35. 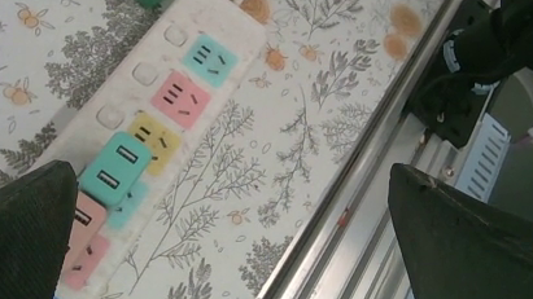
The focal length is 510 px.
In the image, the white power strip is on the left.
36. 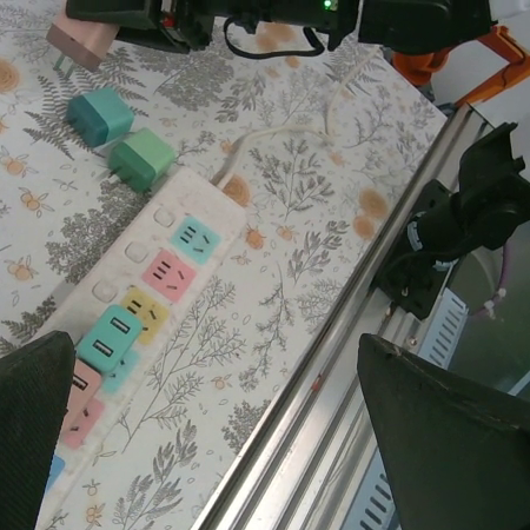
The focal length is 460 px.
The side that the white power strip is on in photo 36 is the left.
